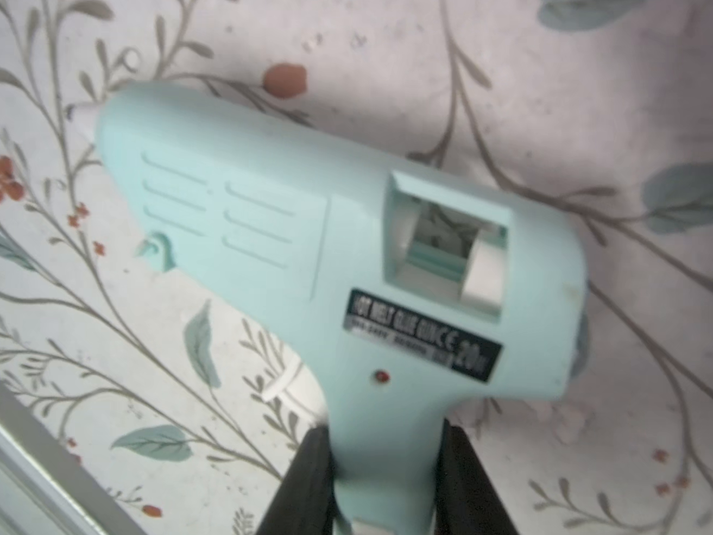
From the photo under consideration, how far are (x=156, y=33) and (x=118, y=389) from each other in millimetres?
108

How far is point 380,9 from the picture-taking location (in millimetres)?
76

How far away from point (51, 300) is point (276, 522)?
0.363 feet

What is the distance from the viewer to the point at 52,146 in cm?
10.9

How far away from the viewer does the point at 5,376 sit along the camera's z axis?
0.484 ft

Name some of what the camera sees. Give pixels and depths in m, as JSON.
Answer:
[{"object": "pale blue-green glue gun", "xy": [345, 272], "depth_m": 0.066}]

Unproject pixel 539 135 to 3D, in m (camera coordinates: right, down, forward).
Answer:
(0.041, -0.027, 0.076)

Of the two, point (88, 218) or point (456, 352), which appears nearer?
point (456, 352)

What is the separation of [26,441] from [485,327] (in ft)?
0.610

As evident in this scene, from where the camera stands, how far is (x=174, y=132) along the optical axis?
0.222 feet

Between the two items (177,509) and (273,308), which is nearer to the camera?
(273,308)

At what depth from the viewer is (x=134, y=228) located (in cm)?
11.1

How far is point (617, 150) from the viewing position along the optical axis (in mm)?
73

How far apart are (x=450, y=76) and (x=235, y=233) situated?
0.055m

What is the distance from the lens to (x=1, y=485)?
0.170m

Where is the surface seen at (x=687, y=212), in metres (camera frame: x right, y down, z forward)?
(0.073, -0.011, 0.074)

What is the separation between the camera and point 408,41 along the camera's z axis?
0.077 meters
